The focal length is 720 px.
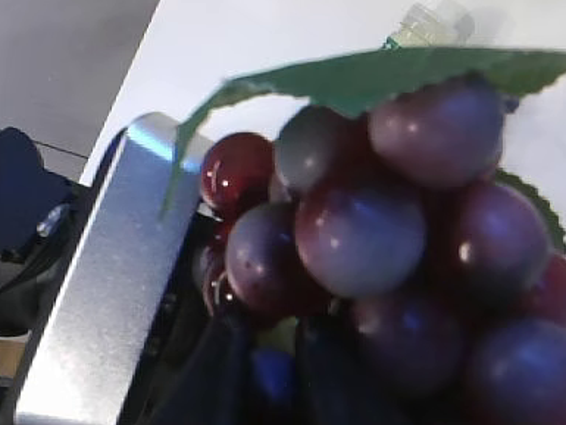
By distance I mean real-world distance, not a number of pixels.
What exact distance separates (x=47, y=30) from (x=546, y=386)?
119.8cm

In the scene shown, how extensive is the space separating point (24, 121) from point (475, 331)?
124.1cm

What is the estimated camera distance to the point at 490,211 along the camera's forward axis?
10.3 cm

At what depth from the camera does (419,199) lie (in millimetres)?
103

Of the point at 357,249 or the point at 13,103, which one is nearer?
the point at 357,249

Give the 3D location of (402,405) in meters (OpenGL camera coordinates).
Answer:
(0.017, -0.028, -0.107)

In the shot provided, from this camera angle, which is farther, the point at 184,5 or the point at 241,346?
the point at 184,5

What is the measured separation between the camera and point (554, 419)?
0.098 m

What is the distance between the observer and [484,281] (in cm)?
10.3

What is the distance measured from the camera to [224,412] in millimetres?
87

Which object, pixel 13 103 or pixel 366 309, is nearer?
pixel 366 309

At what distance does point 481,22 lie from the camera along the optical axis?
0.535 meters

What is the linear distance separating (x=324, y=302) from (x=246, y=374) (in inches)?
0.74

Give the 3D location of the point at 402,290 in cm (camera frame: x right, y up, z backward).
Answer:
(1.7, -1.1, -10.4)

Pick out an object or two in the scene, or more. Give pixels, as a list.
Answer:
- green leaf (390, 78)

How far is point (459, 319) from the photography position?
10.5cm

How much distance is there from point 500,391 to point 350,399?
2.3 centimetres

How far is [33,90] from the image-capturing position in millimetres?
1218
